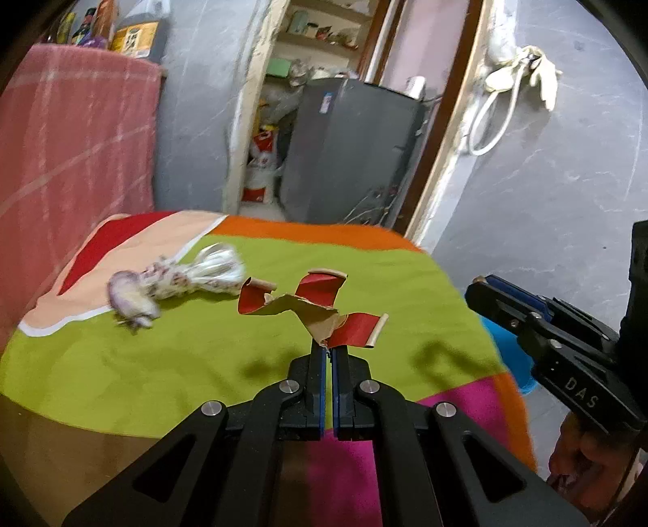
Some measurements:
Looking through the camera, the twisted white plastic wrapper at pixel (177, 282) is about 16.9 cm away.
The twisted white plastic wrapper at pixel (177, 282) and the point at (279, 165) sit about 151.5 cm from each other.
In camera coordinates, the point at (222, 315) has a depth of 18.8 cm.
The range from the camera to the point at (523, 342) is 9.5 cm.
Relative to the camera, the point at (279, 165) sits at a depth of 149.5 cm.
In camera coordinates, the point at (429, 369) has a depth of 18.0 cm.
